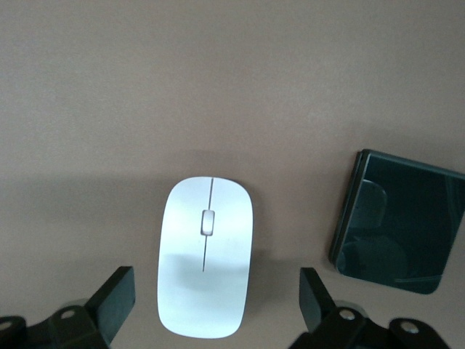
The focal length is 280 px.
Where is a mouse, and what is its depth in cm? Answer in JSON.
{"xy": [207, 225], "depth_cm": 17.1}
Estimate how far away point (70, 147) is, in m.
0.19
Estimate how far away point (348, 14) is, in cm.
17.8
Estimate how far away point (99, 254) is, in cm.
19.6
